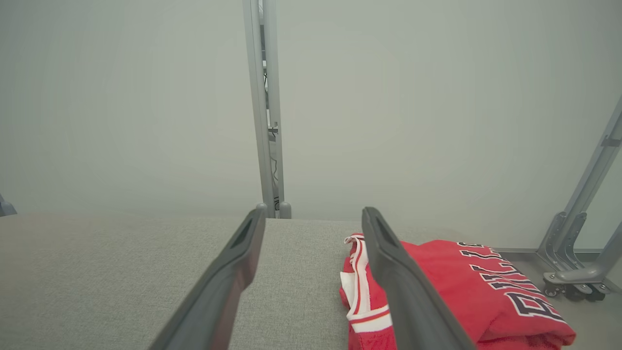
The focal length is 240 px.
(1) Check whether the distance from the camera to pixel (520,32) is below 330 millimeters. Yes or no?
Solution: no
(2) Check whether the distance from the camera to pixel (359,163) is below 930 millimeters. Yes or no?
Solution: yes
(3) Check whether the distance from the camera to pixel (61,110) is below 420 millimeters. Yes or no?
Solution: no
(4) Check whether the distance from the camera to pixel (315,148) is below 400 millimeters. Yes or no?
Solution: no
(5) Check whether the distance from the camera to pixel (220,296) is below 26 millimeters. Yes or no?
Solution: no
